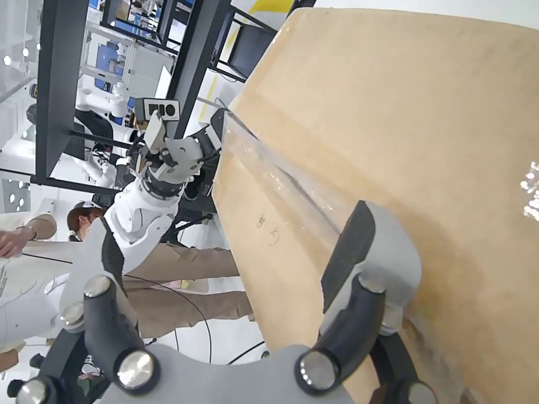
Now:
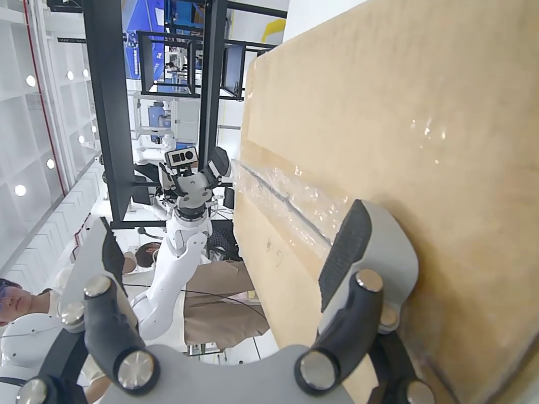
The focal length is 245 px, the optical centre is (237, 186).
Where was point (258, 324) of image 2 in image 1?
[190, 315]
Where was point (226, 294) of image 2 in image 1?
[160, 281]
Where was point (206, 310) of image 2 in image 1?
[136, 296]
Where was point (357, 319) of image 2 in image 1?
on the gripper
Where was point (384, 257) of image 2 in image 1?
moved
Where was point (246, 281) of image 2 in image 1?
[185, 269]
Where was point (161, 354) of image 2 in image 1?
on the gripper
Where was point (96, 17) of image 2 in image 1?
out of view
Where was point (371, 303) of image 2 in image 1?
on the gripper
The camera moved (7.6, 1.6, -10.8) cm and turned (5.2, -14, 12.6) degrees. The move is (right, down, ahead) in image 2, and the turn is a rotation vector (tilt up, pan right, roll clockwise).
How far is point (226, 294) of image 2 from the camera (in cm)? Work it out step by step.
Same point in image 1: (160, 281)
Lens distortion: small
With the camera's turn undone = (160, 281) rotated by (-5.2, 14, -12.6) degrees = (245, 312)
Parallax in x = 245 − 226 = 19 px
Pixels from centre = 245 − 237 = 8 px
Depth = (focal length × move right − pixels from centre × move ahead) ÷ parallax = (245 × 7.6 − 8 × (-10.8)) ÷ 19 = (1862 − (-86.4)) ÷ 19 = 1948.4 ÷ 19 = 102.5 cm
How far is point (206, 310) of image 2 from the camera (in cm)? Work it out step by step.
Same point in image 1: (136, 296)
Lens distortion: small
With the camera's turn undone = (136, 296) rotated by (-5.2, 14, -12.6) degrees = (225, 330)
Parallax in y = 330 − 310 = 20 px
Pixels from centre = 330 − 186 = 144 px
Depth = (focal length × move down − pixels from centre × move ahead) ÷ parallax = (245 × 1.6 − 144 × (-10.8)) ÷ 20 = (392 − (-1555.2)) ÷ 20 = 1947.2 ÷ 20 = 97.4 cm
